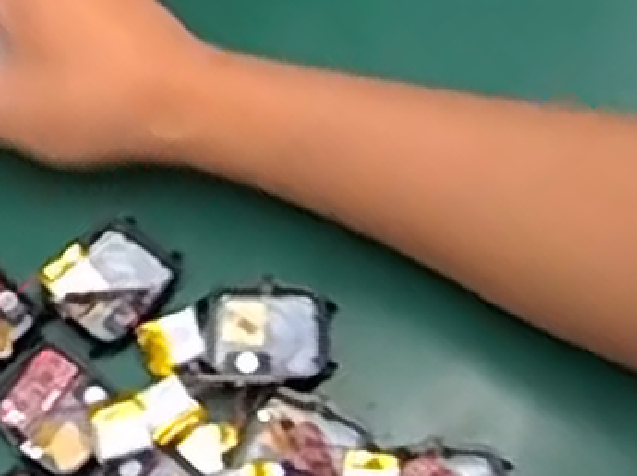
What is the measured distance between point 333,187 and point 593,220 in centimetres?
8.8

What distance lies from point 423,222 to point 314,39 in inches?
7.88

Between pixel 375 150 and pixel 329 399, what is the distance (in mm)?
87

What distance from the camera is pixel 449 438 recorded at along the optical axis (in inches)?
18.92

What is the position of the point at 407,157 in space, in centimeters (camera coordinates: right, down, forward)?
(3.0, -2.7, 46.6)

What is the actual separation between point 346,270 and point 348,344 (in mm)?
27

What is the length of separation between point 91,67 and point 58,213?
0.195 feet

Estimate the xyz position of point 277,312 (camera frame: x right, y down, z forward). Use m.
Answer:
(-0.015, 0.027, 0.490)

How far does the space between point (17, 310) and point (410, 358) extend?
0.140m

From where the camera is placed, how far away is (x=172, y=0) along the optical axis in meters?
0.644

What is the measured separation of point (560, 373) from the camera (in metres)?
0.487

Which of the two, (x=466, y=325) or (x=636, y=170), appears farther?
(x=466, y=325)

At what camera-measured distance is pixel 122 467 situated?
45.7 centimetres

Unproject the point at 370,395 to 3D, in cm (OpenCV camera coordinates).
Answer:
(1.8, 5.5, 48.4)

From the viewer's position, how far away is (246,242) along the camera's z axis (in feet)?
1.632

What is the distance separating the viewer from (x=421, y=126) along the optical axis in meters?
0.465

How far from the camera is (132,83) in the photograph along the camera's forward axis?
1.544 feet

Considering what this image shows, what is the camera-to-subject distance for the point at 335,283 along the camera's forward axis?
49.4cm

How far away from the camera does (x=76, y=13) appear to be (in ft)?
1.543

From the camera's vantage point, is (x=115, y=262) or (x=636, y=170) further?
(x=115, y=262)
